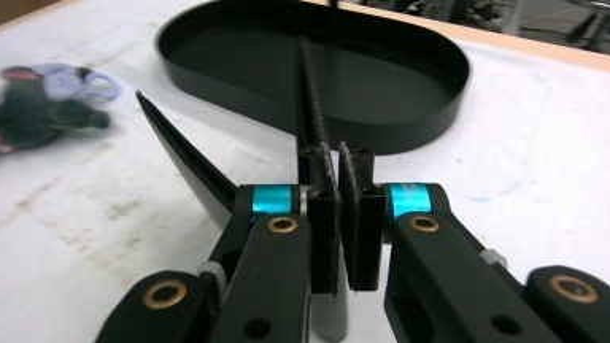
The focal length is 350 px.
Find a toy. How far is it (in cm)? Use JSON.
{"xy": [30, 102], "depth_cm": 25.6}
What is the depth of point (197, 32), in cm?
37.7
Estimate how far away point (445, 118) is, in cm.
24.4
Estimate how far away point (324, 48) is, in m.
0.353
